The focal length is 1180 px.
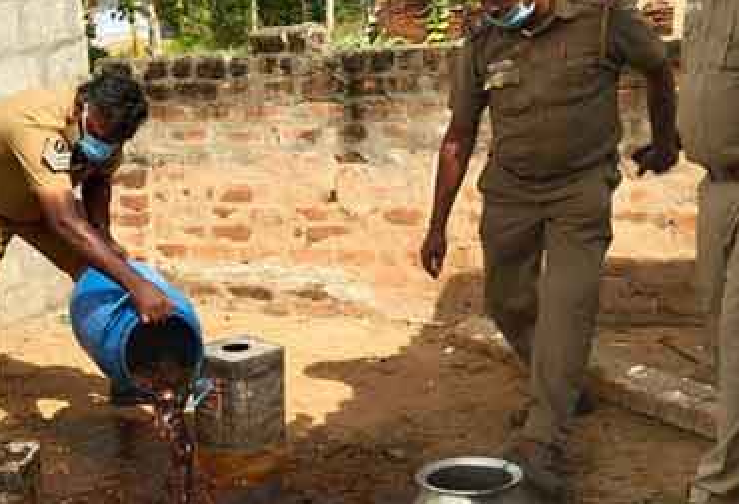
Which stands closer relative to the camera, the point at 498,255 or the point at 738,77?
the point at 738,77

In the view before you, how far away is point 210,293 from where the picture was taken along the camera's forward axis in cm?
738

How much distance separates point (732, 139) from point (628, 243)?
9.26 ft

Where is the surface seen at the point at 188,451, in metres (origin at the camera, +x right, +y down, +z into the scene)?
(-0.71, 0.79, 4.59)

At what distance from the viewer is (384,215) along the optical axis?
699 cm

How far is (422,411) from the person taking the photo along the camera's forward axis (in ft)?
18.0

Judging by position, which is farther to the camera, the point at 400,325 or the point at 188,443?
the point at 400,325

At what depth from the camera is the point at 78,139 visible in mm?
4516

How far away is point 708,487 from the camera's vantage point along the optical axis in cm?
390

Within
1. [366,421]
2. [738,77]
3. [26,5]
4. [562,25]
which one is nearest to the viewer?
[738,77]

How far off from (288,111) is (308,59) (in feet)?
1.06

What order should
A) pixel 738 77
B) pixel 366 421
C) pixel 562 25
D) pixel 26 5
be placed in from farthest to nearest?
1. pixel 26 5
2. pixel 366 421
3. pixel 562 25
4. pixel 738 77

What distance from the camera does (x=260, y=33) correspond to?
7.38m

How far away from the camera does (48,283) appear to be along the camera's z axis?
7020 millimetres

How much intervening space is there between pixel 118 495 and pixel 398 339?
2439 millimetres

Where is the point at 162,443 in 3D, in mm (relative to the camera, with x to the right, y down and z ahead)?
(-912, 843, 5124)

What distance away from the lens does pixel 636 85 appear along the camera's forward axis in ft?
21.0

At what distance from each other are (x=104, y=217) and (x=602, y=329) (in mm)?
2767

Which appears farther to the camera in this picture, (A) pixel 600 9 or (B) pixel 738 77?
(A) pixel 600 9

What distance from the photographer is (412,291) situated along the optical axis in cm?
697

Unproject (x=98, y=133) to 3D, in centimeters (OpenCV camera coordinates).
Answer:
(-103, -46, 447)

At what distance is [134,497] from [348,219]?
2.88 meters

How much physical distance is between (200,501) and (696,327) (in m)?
3.02
